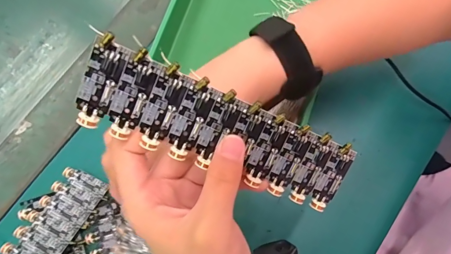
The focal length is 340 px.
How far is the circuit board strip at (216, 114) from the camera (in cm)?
18.6
